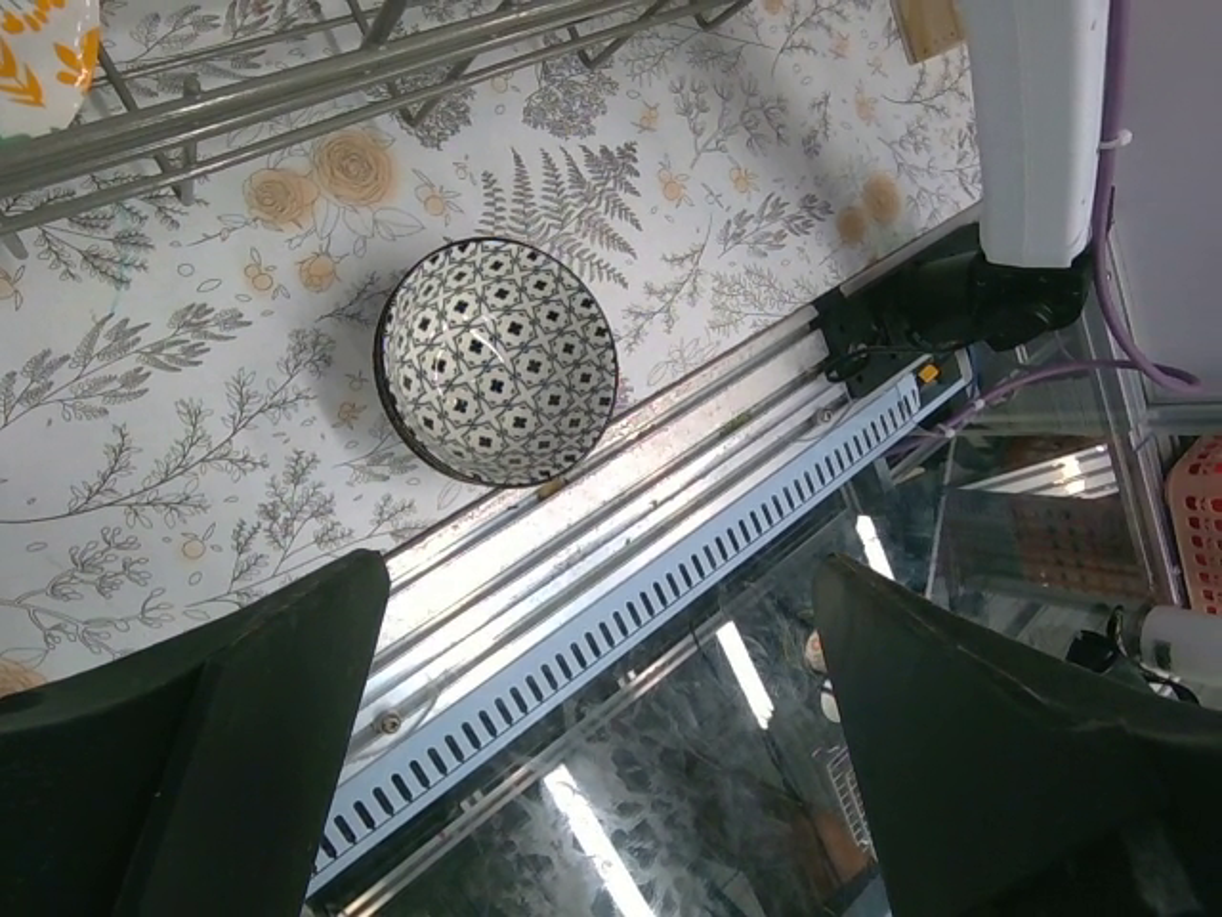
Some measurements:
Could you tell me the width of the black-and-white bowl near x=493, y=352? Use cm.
11.5
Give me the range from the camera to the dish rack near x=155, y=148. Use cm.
20.5
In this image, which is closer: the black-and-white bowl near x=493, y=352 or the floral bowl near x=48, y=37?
floral bowl
